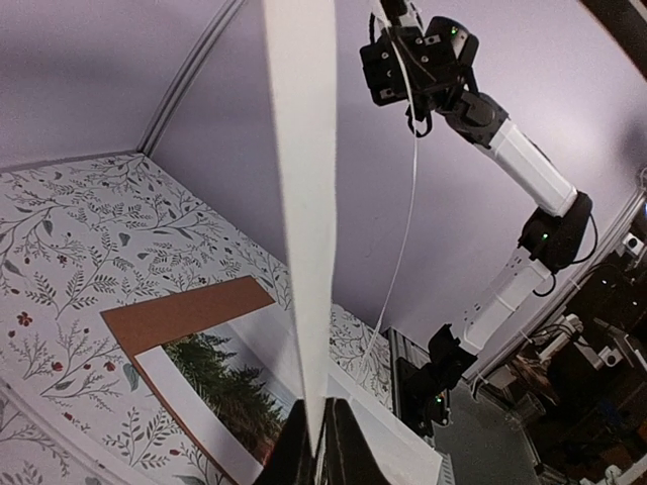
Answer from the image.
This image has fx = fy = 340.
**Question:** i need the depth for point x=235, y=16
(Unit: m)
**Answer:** 0.645

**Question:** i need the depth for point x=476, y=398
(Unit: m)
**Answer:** 0.760

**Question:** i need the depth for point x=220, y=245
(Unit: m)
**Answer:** 0.617

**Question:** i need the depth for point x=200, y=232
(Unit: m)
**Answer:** 0.606

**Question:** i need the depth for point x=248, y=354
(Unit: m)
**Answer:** 0.433

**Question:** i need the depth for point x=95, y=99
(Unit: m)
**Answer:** 0.481

